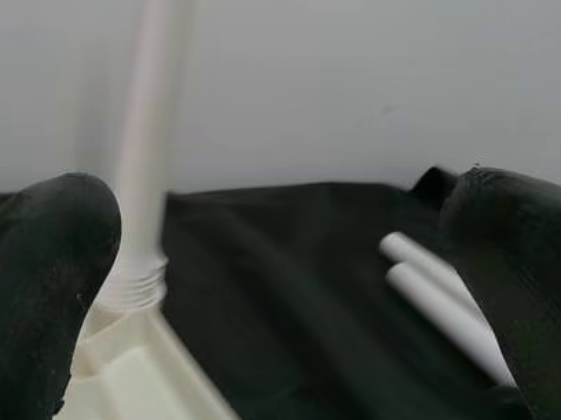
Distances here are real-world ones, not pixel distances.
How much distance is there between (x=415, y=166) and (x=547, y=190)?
74.8 centimetres

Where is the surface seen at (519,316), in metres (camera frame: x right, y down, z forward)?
(0.034, 0.015, 0.084)

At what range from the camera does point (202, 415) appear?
1.238 feet

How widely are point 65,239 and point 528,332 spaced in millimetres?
66

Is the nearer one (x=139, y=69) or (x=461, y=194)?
(x=461, y=194)

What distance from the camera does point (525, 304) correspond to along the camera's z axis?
0.271ft

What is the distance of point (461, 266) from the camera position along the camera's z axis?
9.7 centimetres

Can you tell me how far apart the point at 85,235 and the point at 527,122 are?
0.859 meters

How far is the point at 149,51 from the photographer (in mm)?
319

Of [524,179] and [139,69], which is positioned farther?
[139,69]

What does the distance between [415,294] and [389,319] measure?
37 millimetres

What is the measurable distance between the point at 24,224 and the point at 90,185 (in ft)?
0.063

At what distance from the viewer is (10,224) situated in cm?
7.2

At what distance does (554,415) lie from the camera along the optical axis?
0.260ft

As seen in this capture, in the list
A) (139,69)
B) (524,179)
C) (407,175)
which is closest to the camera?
(524,179)

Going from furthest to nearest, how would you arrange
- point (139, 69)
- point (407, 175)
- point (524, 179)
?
point (407, 175)
point (139, 69)
point (524, 179)

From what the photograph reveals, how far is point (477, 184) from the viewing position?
0.320 ft

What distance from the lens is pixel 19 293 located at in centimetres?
6.4

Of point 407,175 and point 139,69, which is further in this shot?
point 407,175

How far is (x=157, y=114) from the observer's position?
32.8cm

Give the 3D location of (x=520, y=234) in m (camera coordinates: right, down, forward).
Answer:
(0.033, 0.003, 0.081)

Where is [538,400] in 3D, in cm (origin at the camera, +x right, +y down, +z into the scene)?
(3.5, 2.6, 8.2)

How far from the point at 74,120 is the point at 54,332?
493mm
